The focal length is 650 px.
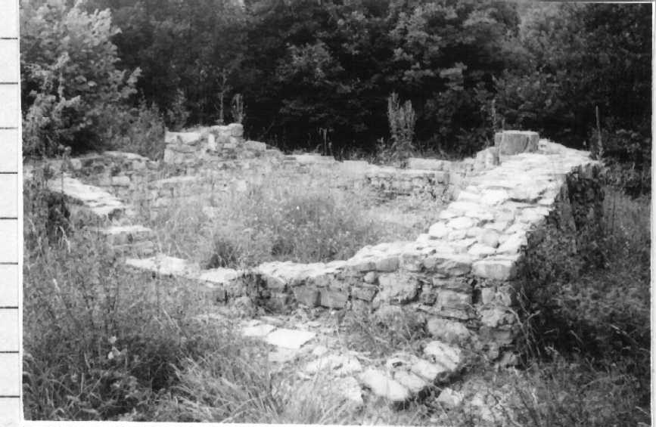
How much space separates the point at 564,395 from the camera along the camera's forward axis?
11.7 feet

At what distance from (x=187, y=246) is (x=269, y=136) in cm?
442

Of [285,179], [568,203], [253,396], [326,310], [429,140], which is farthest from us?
[429,140]

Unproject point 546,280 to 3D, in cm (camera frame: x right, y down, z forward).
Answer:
(150, 46, 445)

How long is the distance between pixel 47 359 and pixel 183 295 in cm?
94

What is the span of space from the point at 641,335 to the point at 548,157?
3518mm

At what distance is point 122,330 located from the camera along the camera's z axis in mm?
3768

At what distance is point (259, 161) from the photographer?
9906mm

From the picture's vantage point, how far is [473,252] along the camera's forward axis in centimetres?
438

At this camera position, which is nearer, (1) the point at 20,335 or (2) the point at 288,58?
(1) the point at 20,335

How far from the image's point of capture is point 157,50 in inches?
328

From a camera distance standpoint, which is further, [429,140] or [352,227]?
[429,140]

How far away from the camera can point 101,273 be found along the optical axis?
160 inches

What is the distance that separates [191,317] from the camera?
13.3ft

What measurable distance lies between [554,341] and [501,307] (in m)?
0.40

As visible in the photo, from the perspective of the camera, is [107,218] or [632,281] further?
[107,218]

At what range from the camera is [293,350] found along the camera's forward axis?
167 inches

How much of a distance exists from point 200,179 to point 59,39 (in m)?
2.42

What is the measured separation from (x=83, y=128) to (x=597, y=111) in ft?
20.0

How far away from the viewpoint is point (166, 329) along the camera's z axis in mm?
3877

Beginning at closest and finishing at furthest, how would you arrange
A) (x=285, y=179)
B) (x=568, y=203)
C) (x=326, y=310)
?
(x=326, y=310)
(x=568, y=203)
(x=285, y=179)

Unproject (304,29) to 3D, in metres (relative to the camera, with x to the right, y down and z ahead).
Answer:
(-0.28, -2.23, 7.83)

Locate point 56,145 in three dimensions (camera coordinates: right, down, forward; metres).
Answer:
(-2.84, -0.71, 6.74)
